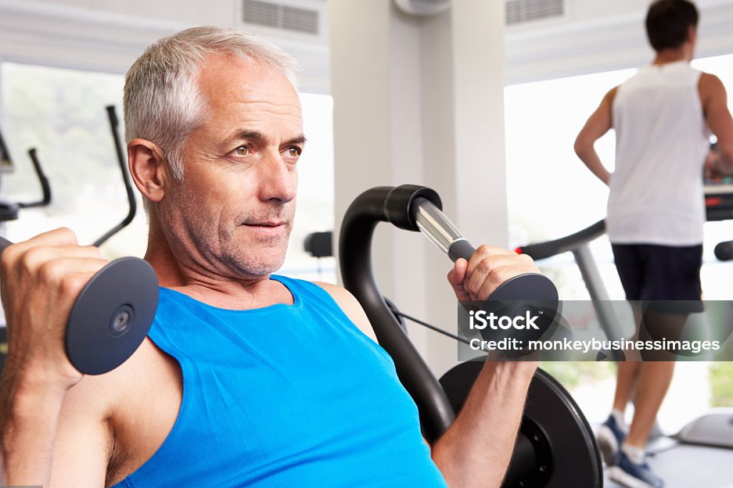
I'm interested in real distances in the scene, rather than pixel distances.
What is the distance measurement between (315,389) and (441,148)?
95.5 inches

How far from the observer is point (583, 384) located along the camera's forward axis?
5.05 meters

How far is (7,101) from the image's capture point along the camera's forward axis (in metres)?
4.62

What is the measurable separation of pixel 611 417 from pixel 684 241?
692 mm

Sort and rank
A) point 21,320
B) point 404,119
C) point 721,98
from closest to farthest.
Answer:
point 21,320 < point 721,98 < point 404,119

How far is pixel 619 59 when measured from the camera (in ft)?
16.0

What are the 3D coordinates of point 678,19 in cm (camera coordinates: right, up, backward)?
(100, 72, -241)

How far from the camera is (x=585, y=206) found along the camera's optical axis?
200 inches

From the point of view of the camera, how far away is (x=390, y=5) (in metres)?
3.27

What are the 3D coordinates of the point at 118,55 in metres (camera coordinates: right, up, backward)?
(-1.60, 1.22, -4.93)

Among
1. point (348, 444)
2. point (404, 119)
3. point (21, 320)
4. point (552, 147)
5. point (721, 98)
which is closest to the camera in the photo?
point (21, 320)

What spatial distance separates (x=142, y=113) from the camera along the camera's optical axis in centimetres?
111

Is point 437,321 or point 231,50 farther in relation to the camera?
point 437,321

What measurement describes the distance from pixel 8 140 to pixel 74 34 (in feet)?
2.49

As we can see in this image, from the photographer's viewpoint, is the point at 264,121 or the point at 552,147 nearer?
the point at 264,121

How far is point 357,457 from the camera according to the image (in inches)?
39.5

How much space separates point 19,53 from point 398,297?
9.39 feet

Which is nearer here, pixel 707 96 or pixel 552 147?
pixel 707 96

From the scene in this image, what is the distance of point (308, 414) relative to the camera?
3.23 feet

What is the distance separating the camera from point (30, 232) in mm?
4794

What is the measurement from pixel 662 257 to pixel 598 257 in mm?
2611

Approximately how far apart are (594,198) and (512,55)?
1131 mm

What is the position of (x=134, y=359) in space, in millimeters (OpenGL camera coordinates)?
(-272, -136, -901)
